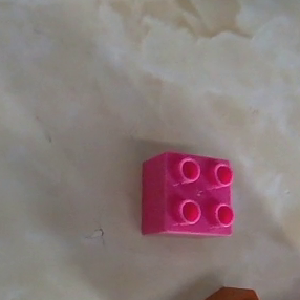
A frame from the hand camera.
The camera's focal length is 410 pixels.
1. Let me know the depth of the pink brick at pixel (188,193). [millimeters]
approximately 161 mm
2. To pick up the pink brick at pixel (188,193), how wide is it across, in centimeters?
approximately 3.7 cm
